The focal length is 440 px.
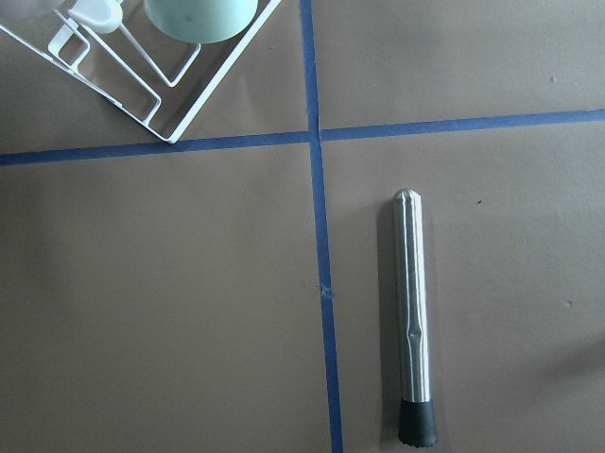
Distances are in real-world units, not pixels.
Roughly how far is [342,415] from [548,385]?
0.177 meters

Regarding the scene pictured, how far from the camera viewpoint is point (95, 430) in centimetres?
37.7

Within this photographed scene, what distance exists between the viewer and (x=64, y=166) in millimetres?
378

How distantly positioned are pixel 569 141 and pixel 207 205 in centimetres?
31.3

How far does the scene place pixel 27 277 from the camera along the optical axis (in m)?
0.378

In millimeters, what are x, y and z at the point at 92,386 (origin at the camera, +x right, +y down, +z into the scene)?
(-181, 136, 378)

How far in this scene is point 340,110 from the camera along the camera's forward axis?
0.375m

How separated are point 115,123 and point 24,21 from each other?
120mm

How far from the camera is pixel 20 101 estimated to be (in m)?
0.378

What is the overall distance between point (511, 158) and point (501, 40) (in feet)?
0.332

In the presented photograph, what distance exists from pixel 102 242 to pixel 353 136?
0.233 m

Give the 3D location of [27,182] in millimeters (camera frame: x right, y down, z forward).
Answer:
(-237, -40, 378)

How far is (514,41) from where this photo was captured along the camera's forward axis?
1.225 ft

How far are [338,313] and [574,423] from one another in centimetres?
22.2

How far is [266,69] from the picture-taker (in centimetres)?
37.6

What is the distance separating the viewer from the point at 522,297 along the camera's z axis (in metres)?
0.374

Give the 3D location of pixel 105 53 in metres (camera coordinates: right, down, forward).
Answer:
(-0.170, -0.151, 0.377)

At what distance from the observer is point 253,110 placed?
1.235 feet
